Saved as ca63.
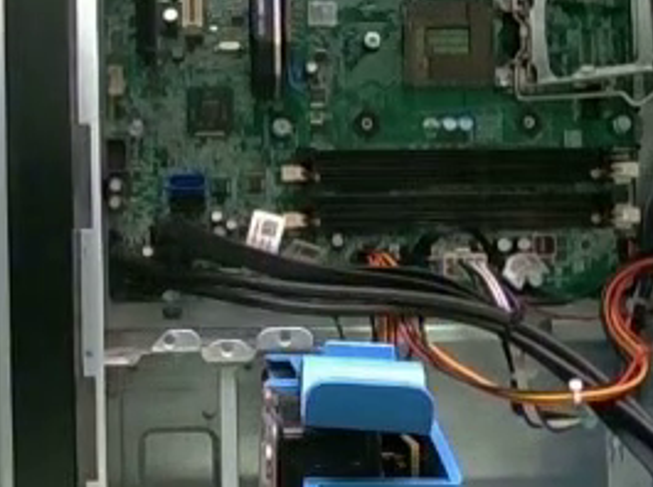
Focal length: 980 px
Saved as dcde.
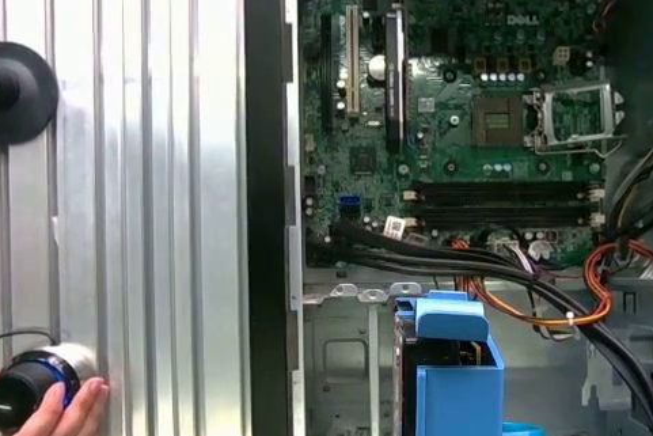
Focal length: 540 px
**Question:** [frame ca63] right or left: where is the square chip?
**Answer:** Right.

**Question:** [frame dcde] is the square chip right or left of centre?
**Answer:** Right.

